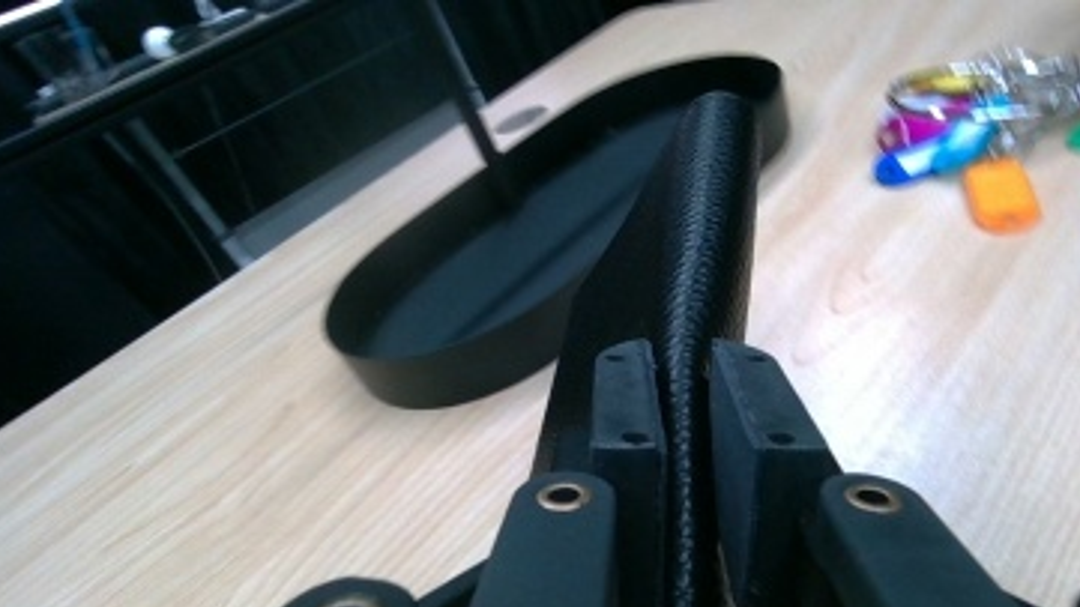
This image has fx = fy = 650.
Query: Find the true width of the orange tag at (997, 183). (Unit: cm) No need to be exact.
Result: 2 centimetres
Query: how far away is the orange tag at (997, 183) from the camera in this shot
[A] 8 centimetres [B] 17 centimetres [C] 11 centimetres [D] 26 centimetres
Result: [D] 26 centimetres
